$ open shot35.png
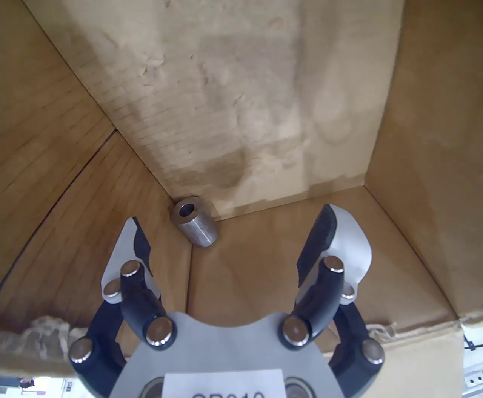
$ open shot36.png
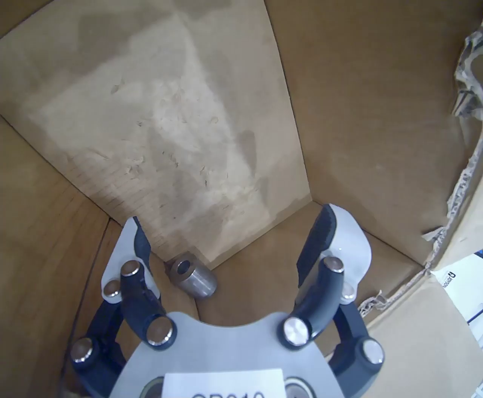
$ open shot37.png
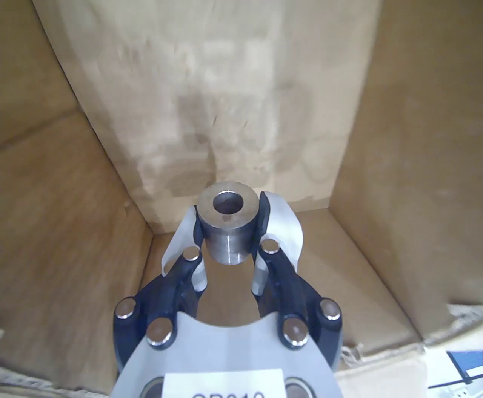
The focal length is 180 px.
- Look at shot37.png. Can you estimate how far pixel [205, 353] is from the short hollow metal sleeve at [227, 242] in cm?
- About 5.5 centimeters
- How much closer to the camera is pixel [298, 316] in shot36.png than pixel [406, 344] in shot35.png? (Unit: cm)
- 6.6 centimeters
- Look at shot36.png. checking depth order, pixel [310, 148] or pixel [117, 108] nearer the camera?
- Pixel [117, 108]
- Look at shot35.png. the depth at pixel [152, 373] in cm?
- About 5.5 centimeters
